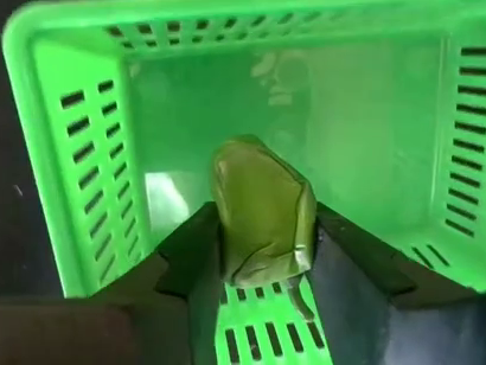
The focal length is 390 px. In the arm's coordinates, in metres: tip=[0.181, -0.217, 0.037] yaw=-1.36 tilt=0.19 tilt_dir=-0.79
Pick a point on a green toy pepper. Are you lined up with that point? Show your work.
Green toy pepper: pixel (262, 191)
Spot straight below the gripper: (268, 221)
Offset right in the picture ≈ -0.005 m
Offset up in the picture ≈ 0.015 m
Picture right, in the arm's axes = (cos(yaw), sin(yaw)) = (cos(-1.36), sin(-1.36)) = (0.209, -0.978)
Picture up, in the arm's axes = (-sin(yaw), cos(yaw)) = (0.978, 0.209)
Move = offset right * picture right + offset up * picture up = -0.005 * (0.209, -0.978) + 0.015 * (0.978, 0.209) = (0.014, 0.008) m
Goal = tip + move = (0.181, -0.217) + (0.014, 0.008) = (0.195, -0.209) m
Length of the move = sqrt(0.014^2 + 0.008^2) = 0.016 m
Lined up (within 0.02 m)? 0.016 < 0.02, so yes
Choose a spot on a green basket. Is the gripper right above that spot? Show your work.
Green basket: pixel (417, 84)
Spot straight below the gripper: (268, 221)
Offset right in the picture ≈ 0.073 m
Offset up in the picture ≈ 0.035 m
Picture right, in the arm's axes = (cos(yaw), sin(yaw)) = (cos(-1.36), sin(-1.36)) = (0.209, -0.978)
Picture up, in the arm's axes = (-sin(yaw), cos(yaw)) = (0.978, 0.209)
Move = offset right * picture right + offset up * picture up = 0.073 * (0.209, -0.978) + 0.035 * (0.978, 0.209) = (0.049, -0.064) m
Goal = tip + move = (0.181, -0.217) + (0.049, -0.064) = (0.230, -0.281) m
Length of the move = sqrt(0.049^2 + (-0.064)^2) = 0.081 m
Lined up (within 0.02 m)? 0.081 >= 0.02, so no
